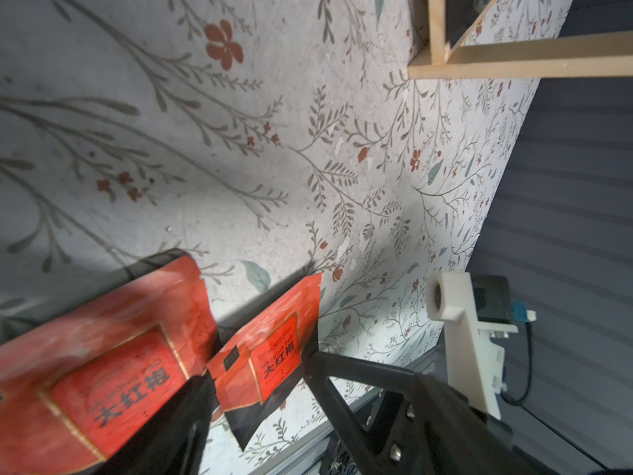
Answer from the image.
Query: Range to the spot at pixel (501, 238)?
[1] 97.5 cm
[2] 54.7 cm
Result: [2]
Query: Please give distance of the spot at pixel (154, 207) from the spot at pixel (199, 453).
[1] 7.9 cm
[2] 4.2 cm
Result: [1]
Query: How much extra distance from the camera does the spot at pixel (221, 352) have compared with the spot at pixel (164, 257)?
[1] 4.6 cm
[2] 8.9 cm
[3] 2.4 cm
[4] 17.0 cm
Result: [3]
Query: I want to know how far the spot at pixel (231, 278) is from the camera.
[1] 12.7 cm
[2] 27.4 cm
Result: [1]
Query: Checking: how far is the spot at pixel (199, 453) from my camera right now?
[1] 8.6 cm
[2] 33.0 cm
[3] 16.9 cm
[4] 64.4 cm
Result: [1]
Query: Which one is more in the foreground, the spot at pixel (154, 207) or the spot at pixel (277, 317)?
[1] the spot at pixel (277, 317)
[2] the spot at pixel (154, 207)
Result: [2]
